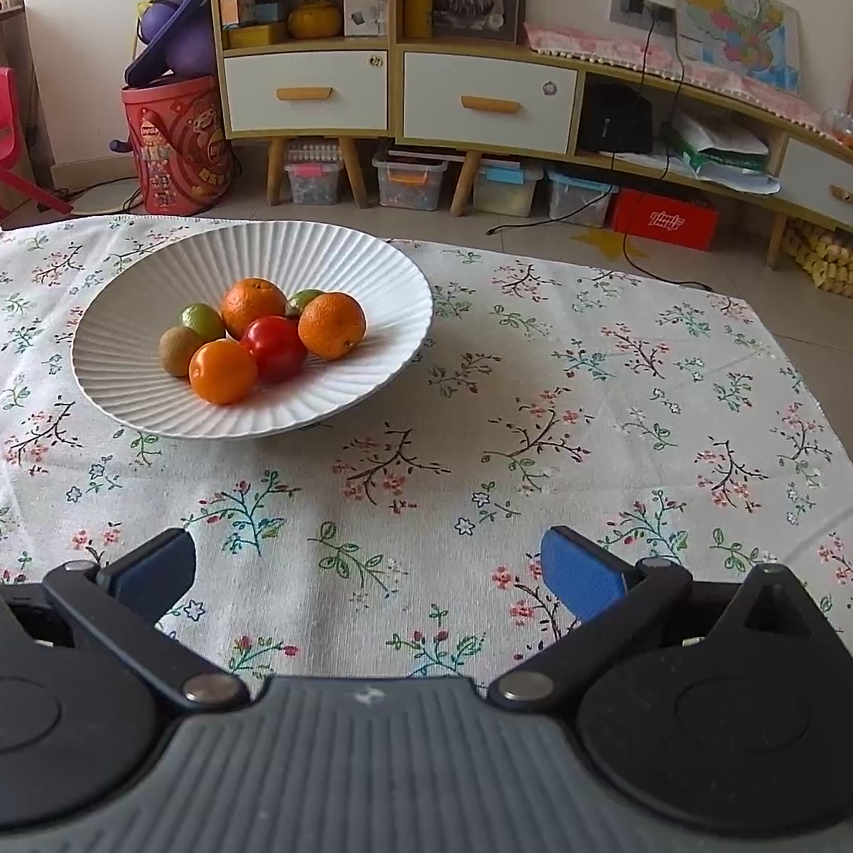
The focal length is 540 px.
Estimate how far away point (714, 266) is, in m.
1.091
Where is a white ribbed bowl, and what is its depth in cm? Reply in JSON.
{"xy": [372, 265], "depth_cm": 34.2}
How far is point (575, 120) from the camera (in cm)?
96.3
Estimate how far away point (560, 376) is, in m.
0.323
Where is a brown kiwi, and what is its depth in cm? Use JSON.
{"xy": [178, 349], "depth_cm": 28.5}
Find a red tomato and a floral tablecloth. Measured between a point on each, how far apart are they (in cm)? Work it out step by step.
Red tomato: at (275, 346), depth ≈ 28.5 cm
Floral tablecloth: at (587, 423), depth ≈ 29.2 cm
Offset in the image plane ≈ 18.3 cm
Depth offset = 29.2 - 28.5 = 0.7 cm
Total distance = √(offset in the image plane² + depth offset²) = √(18.3² + 0.7²) = 18.3 cm
